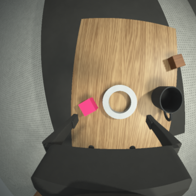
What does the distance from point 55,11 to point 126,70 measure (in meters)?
0.45

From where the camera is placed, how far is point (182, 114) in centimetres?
33.6

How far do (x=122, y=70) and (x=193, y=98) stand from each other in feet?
3.74

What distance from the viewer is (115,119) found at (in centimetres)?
38.7

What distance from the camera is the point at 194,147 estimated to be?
94.8 centimetres

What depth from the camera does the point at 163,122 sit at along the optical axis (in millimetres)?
355

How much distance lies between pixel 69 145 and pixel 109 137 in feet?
0.59

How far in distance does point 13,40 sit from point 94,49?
1.88 meters

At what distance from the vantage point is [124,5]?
33.4 centimetres

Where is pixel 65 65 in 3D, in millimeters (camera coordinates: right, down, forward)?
(-127, -126, 403)

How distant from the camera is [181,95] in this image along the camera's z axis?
259 mm

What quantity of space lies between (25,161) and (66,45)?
7.046 feet

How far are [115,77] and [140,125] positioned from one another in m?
0.20

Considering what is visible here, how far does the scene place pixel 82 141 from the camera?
1.381ft

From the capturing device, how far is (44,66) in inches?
16.60

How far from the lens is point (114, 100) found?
38.1cm

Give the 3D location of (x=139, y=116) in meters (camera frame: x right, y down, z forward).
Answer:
(0.149, 0.068, 0.370)

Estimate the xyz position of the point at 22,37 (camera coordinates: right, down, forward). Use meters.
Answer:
(-1.195, -0.924, 1.249)
